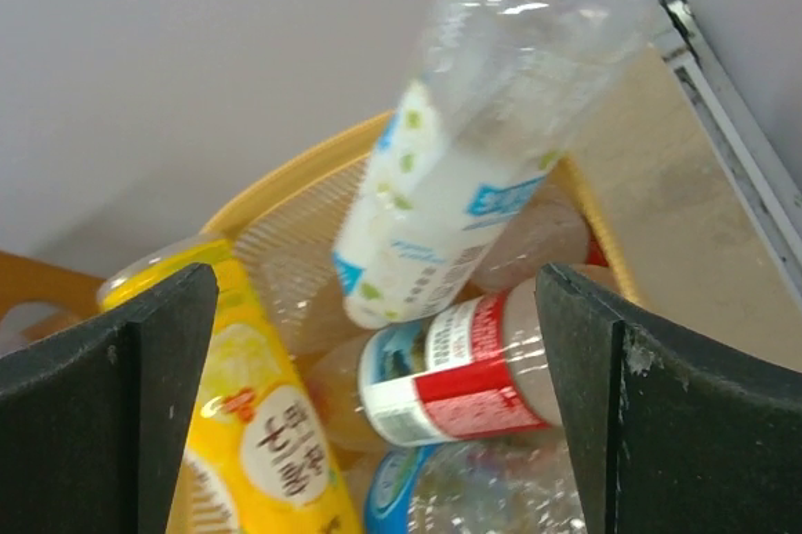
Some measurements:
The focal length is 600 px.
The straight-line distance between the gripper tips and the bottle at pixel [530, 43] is 77 mm.
